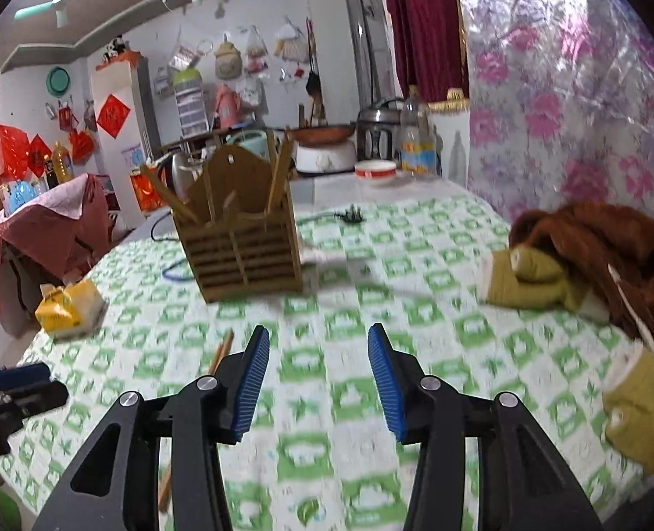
Prompt: Range to point x=333, y=400 in centimeters?
Response: 21.6

Prompt: If you measured from the camera, would point x=247, y=199 or point x=445, y=189 be closer?
Response: point x=247, y=199

Prompt: point x=239, y=176 or point x=173, y=71 nearer to camera
Response: point x=239, y=176

Prompt: Given 30 centimetres, is point x=166, y=452 nearer the camera than that?
Response: Yes.

Prompt: Find the distance between point x=371, y=492 and the camera. Report lengths in centimeters.
Response: 14.0

Prompt: Tell me how far it is between point x=166, y=452 and point x=173, y=71. Report lengths in centimeters.
Response: 277.2

